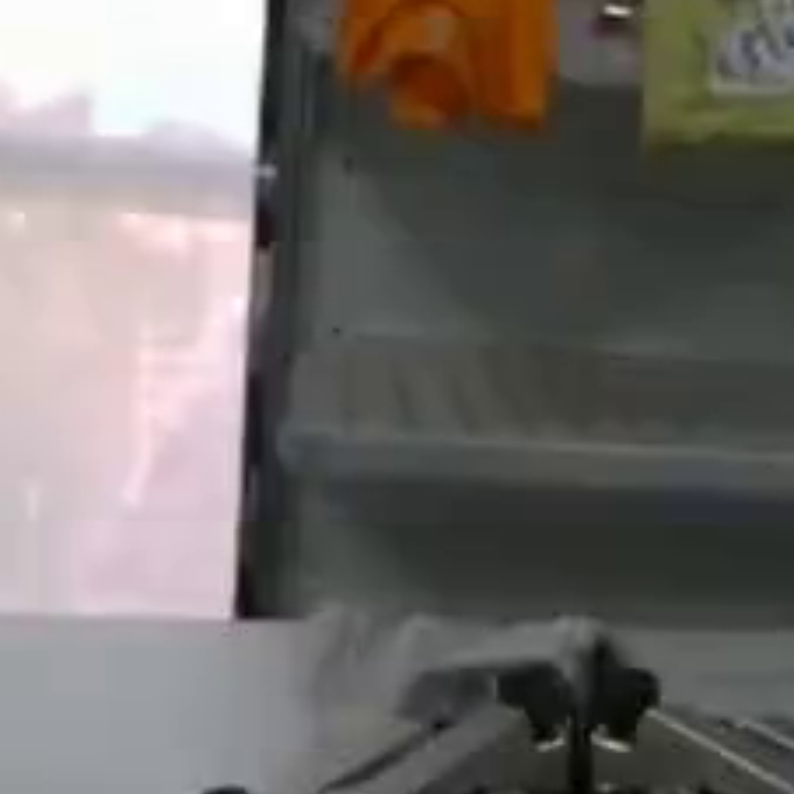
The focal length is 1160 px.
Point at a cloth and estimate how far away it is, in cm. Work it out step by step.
Location: (445, 1)
Edge pixels: (341, 33), (554, 33)
Size in the image = 554 - 341 = 213 px
Physical size ≈ 17.9 cm
Distance from the camera = focal length · physical size / size in the image = 1160 · 17.9 / 213 = 97.5 cm
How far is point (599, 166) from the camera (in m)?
1.37
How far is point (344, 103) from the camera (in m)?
1.32
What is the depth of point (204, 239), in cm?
154.2
